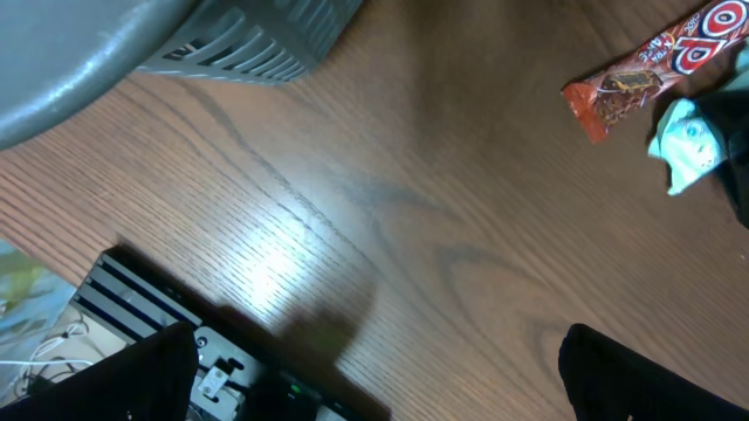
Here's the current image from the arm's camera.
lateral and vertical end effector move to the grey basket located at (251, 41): 4.7 centimeters left, then 6.7 centimeters up
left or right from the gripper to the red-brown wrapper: Right
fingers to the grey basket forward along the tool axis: 8.5 centimeters
